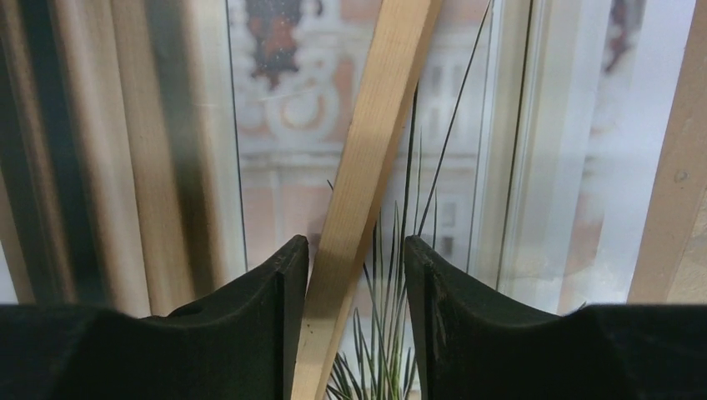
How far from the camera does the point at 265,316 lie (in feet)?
0.27

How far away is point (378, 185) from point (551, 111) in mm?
73

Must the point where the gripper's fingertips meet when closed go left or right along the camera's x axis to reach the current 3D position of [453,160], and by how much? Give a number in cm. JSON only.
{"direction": "right", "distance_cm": 3.9}

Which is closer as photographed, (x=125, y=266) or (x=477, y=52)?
(x=477, y=52)

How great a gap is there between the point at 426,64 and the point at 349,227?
68mm

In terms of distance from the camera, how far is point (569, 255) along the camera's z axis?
0.15 metres

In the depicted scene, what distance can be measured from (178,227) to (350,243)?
0.08 meters

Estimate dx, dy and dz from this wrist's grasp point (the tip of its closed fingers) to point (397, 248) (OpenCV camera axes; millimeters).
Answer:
(18, 3, 8)

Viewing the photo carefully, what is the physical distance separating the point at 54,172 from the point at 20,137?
0.062 feet

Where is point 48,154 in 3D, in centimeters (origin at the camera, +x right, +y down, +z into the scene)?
(-13.4, -2.2, 15.3)

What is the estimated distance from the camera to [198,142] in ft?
0.49

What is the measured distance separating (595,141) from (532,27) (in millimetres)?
51

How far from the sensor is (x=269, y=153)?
149 mm

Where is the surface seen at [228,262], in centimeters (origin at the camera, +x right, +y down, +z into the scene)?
(-6.0, 2.6, 16.3)

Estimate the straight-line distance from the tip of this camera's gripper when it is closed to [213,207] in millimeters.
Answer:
64

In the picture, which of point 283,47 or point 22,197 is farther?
point 22,197

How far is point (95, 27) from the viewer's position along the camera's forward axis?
139 mm

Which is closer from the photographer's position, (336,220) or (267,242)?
(336,220)

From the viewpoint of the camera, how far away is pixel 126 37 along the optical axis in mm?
139

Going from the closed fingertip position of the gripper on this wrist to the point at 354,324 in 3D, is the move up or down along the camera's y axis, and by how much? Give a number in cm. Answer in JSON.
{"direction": "down", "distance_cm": 4.0}

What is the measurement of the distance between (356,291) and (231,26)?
0.12 metres

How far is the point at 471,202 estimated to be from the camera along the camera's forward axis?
0.493ft

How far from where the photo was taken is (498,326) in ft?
0.17

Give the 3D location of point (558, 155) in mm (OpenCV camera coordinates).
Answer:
(79, -20, 143)

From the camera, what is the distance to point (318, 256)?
5.50 inches
